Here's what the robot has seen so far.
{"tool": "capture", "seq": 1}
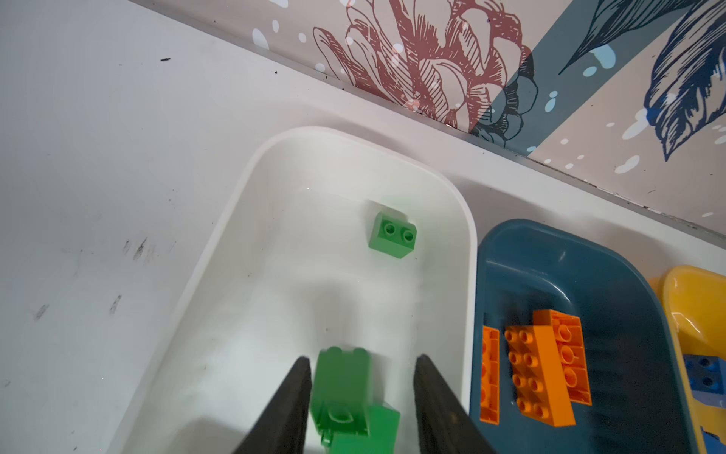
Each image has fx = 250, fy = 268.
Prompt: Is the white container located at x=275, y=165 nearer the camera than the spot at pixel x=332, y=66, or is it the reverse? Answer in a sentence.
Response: The white container located at x=275, y=165 sits closer.

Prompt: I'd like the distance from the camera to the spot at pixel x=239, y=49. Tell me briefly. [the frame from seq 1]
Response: About 27.4 centimetres from the camera.

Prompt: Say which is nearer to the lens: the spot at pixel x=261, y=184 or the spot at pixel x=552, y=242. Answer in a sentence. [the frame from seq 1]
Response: The nearer one is the spot at pixel x=261, y=184.

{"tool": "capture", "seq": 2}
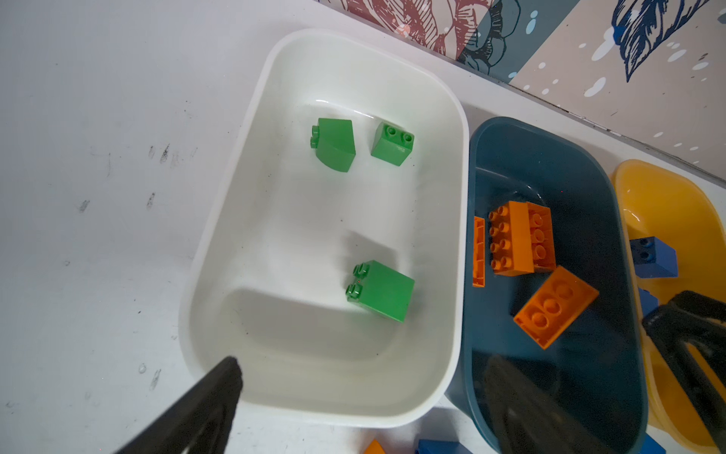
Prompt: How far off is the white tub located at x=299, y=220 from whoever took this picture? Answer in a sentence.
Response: I'd estimate 21.8 centimetres.

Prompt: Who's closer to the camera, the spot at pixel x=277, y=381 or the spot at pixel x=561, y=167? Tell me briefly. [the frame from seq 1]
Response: Closer: the spot at pixel x=277, y=381

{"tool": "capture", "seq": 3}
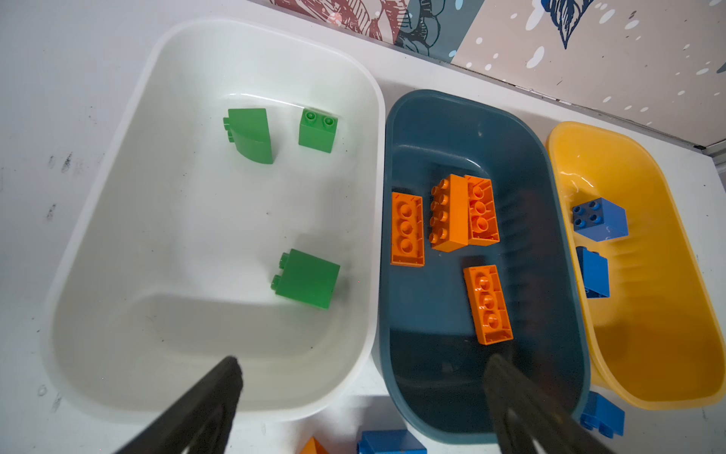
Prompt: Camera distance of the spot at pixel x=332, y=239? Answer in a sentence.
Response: It's roughly 22.8 centimetres from the lens.

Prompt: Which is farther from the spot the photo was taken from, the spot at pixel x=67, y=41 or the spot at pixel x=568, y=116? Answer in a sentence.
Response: It's the spot at pixel x=568, y=116.

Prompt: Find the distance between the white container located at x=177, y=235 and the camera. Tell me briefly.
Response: 19.6 centimetres from the camera.

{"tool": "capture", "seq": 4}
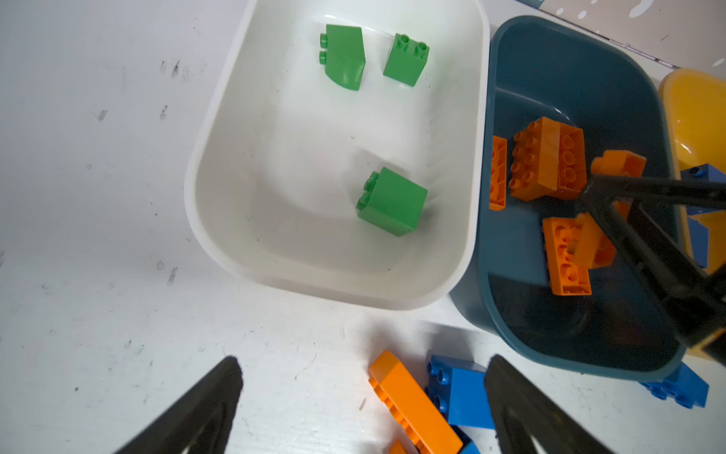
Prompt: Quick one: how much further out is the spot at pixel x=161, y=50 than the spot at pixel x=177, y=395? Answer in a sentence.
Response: The spot at pixel x=161, y=50 is farther by 4.3 centimetres.

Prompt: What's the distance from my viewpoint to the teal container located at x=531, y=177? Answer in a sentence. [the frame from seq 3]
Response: It's about 25.1 centimetres away.

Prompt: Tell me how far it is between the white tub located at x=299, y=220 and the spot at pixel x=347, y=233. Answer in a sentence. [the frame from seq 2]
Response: It comes to 4.3 centimetres.

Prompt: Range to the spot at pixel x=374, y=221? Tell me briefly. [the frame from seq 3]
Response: 17.4 centimetres, roughly.

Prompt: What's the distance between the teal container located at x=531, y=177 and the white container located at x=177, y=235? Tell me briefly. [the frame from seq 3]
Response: 31.7 centimetres

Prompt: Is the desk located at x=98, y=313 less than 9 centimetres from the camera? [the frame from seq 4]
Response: no

